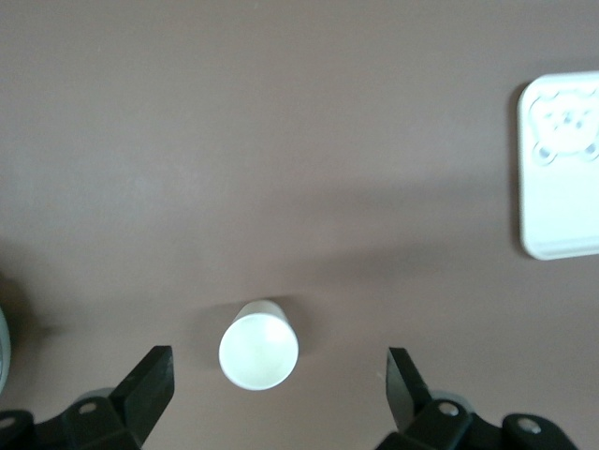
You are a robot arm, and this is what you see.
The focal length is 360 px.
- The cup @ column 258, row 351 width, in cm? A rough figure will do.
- 7 cm
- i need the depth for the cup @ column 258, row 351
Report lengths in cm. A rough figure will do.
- 35 cm
